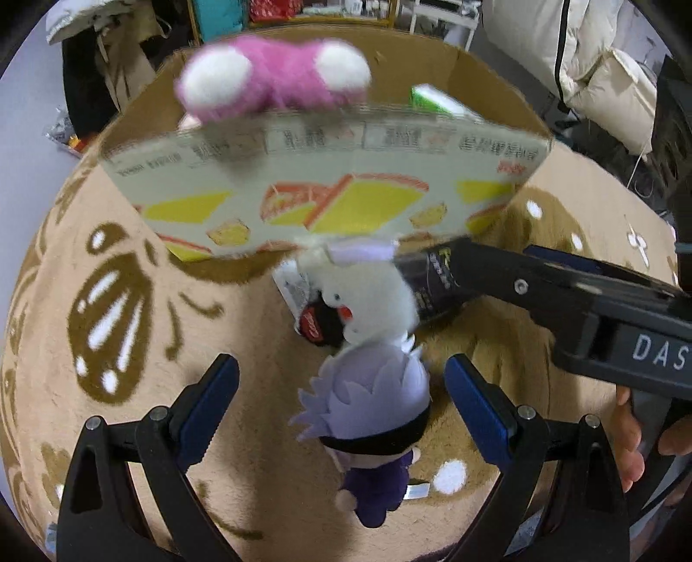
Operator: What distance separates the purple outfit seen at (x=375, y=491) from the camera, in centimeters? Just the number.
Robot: 9.9
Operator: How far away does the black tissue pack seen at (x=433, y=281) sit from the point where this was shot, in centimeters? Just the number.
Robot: 16.0
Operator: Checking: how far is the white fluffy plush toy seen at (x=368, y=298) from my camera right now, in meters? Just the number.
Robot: 0.130
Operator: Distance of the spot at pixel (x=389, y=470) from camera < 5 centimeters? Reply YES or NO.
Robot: NO.
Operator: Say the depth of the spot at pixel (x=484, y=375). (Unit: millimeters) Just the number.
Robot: 161
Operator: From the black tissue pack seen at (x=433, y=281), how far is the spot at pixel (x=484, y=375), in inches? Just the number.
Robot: 3.1
